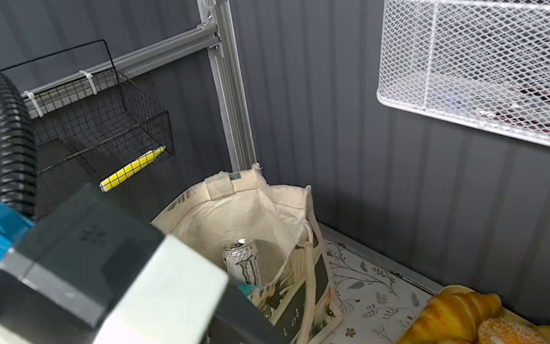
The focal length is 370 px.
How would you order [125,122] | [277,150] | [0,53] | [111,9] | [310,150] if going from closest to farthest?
1. [0,53]
2. [111,9]
3. [125,122]
4. [310,150]
5. [277,150]

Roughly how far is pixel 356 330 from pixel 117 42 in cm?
60.9

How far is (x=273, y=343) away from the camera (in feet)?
0.547

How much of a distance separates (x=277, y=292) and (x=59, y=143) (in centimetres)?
41.3

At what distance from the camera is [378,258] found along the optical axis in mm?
720

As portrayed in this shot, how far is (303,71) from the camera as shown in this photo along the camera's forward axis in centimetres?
68.9

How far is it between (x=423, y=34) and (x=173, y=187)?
0.596m

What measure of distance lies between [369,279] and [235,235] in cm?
26.6

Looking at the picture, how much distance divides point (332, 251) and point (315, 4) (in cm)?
42.5

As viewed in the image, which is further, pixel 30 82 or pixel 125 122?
pixel 125 122

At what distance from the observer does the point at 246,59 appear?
2.587ft

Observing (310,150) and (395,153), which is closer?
(395,153)

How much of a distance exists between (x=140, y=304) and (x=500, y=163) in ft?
1.779

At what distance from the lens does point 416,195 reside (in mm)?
628

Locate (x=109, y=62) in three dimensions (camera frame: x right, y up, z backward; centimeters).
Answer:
(-28.5, 17.3, -64.0)

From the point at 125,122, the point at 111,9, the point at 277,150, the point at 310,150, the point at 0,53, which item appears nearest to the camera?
the point at 0,53

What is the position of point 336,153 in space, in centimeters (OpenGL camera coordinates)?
(11.6, 3.0, -72.0)

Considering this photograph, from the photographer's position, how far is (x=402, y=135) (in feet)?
1.964

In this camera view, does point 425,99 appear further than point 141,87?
No

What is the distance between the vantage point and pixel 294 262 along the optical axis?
44.8cm

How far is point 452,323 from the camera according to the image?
52.9 centimetres

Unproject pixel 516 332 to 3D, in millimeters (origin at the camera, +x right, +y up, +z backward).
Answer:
(309, -194, -463)

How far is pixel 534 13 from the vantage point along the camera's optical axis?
12.32 inches
